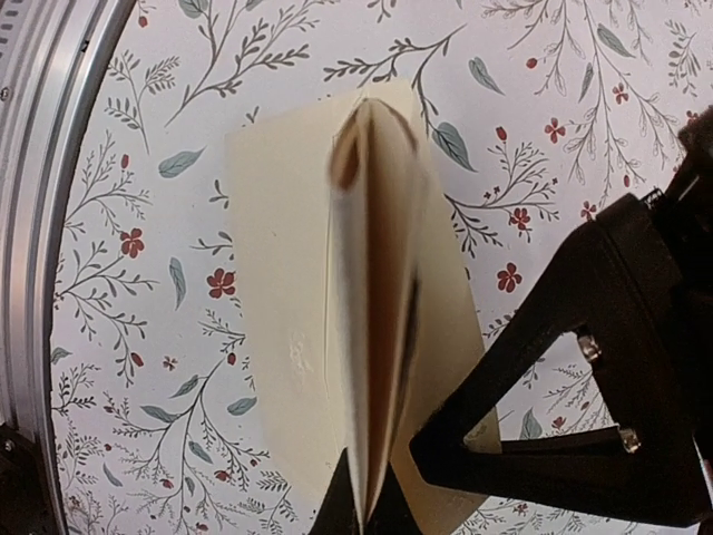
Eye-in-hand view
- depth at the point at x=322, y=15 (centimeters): 17.6
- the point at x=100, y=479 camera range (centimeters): 24.9
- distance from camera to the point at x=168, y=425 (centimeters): 23.3
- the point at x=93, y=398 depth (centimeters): 22.8
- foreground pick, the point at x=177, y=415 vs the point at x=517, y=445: point at x=517, y=445
